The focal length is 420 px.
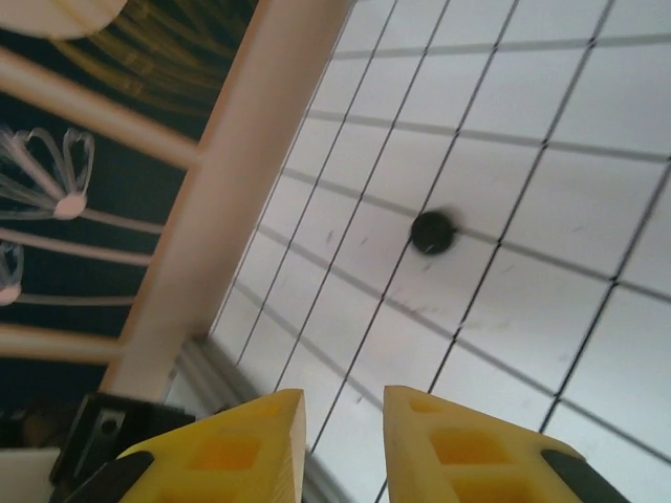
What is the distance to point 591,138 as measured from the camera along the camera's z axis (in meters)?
0.35

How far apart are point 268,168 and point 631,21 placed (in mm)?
546

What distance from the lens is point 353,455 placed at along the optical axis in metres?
0.44

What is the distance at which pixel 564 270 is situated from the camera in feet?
1.12

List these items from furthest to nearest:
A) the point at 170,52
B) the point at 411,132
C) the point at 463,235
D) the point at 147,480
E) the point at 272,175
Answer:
the point at 272,175
the point at 170,52
the point at 411,132
the point at 463,235
the point at 147,480

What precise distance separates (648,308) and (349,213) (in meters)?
0.34

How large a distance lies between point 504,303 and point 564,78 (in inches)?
8.63

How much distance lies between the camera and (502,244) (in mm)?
386

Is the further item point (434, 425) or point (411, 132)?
point (411, 132)

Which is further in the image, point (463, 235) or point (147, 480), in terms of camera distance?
point (463, 235)

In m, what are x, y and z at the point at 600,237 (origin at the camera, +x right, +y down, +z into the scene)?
(0.213, -0.015, 0.330)

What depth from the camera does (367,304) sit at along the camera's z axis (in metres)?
0.48

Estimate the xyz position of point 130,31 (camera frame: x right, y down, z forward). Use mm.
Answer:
(-284, -311, 569)

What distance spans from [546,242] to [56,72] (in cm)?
61.7

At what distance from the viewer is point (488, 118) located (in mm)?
432

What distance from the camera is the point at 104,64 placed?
562 mm

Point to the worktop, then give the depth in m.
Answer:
(524, 94), 0.410 m

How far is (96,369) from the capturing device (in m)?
0.68
